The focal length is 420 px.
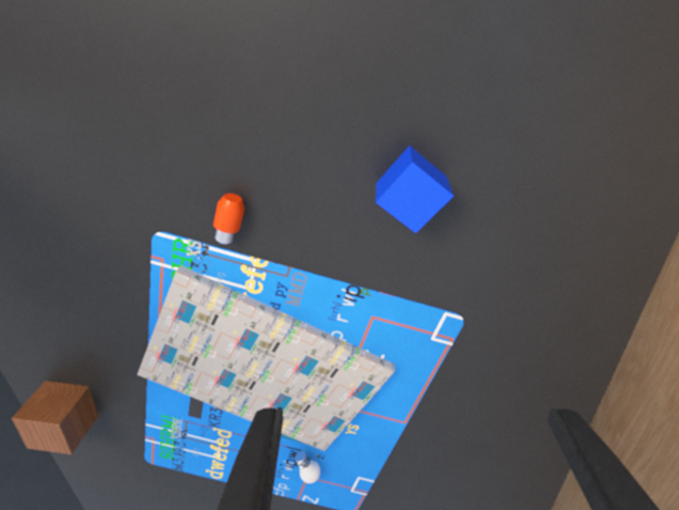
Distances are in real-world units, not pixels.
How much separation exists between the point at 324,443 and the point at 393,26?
1.330 ft

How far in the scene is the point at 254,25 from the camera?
0.263m

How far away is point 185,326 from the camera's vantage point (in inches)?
15.28

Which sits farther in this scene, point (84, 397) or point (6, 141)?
point (84, 397)

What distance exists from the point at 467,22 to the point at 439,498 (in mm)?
511

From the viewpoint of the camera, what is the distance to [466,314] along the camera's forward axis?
14.32 inches

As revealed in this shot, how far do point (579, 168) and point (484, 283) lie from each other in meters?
0.111

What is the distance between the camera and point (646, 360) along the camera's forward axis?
611 millimetres

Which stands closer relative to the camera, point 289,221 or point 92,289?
point 289,221

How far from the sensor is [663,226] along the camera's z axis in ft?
1.003

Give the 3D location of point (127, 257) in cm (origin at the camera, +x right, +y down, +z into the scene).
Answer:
(-18.6, 0.2, 36.6)

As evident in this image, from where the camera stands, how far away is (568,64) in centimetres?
25.8

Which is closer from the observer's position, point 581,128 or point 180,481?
point 581,128

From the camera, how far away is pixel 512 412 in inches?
16.57

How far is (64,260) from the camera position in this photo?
0.374 meters

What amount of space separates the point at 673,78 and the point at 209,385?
1.476 feet

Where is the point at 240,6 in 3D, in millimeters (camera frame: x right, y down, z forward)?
(-61, -154, 258)
